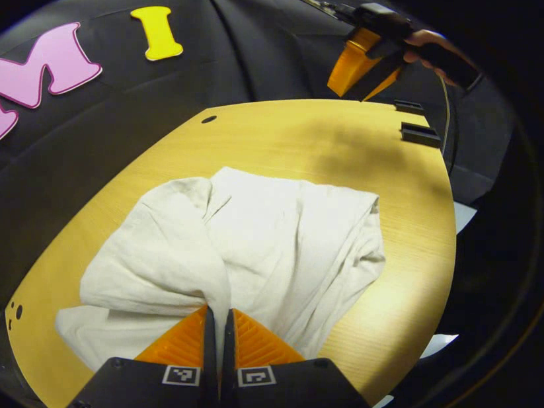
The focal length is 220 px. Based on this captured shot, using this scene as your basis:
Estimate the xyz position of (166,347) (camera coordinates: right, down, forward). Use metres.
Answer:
(-0.046, 0.080, 0.071)

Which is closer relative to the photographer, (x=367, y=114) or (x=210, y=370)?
(x=210, y=370)

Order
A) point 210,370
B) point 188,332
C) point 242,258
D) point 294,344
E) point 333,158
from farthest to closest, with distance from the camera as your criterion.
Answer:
point 333,158 → point 242,258 → point 294,344 → point 188,332 → point 210,370

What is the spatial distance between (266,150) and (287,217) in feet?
0.642

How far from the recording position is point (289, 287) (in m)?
0.158

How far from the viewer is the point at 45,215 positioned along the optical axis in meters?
0.293

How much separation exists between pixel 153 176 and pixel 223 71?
22.32 inches

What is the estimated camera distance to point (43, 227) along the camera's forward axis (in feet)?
0.953

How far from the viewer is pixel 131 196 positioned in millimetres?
369

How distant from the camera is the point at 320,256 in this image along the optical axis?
0.546ft

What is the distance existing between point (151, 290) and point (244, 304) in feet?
0.244

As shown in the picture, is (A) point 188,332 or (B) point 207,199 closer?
(A) point 188,332

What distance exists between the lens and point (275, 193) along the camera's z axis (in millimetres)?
239

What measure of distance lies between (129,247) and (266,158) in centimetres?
26.2

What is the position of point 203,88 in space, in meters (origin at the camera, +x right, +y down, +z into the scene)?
(-0.223, -0.493, 0.652)

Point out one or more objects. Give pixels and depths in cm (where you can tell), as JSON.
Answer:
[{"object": "yellow wooden table", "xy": [412, 194]}, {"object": "cream-white crumpled cotton trousers", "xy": [254, 241], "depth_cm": 18.7}]

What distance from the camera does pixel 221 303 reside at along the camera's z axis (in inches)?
5.40

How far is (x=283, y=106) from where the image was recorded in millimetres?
516
